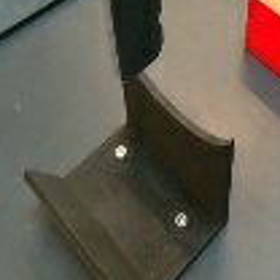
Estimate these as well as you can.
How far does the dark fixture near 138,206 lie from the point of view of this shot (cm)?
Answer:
34.4
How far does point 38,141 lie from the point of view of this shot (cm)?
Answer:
40.2
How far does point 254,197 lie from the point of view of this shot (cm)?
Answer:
34.5
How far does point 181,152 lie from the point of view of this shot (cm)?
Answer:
33.4
